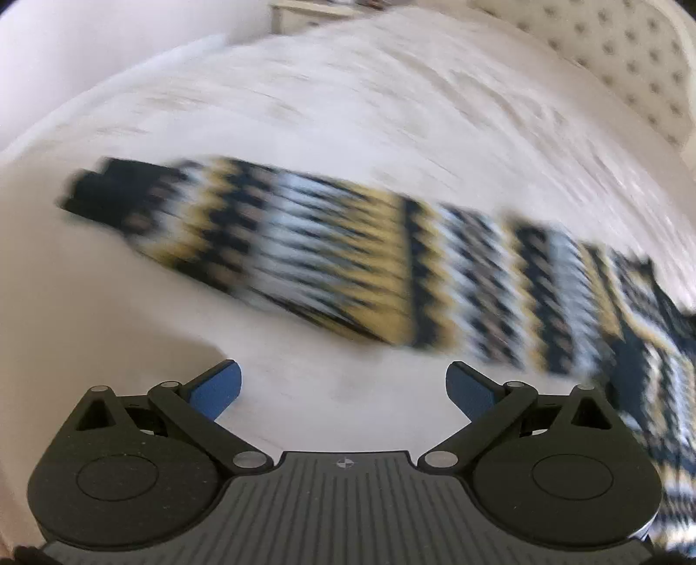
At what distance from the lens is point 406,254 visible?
21.3cm

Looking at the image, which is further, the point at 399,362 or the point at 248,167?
the point at 248,167

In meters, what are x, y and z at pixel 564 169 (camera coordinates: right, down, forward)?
(0.314, -0.178, 0.363)

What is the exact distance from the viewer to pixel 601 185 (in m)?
0.39

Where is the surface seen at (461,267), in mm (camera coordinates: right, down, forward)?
(82, -18, 221)

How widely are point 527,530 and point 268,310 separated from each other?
0.509ft

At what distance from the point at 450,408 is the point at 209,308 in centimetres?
14.6

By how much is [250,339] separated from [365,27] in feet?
2.23

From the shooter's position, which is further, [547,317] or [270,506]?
[547,317]

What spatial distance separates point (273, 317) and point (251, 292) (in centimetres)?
1.9

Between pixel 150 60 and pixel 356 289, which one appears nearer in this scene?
pixel 356 289

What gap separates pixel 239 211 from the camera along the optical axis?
0.19 metres

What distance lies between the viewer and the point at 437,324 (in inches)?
7.69

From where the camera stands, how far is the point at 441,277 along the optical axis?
0.695 ft

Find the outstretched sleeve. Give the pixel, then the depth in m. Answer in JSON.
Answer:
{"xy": [305, 248], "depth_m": 0.195}

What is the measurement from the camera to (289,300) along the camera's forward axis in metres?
0.18

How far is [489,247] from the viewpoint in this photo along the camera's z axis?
23.8cm

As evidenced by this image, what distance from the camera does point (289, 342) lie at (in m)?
0.17
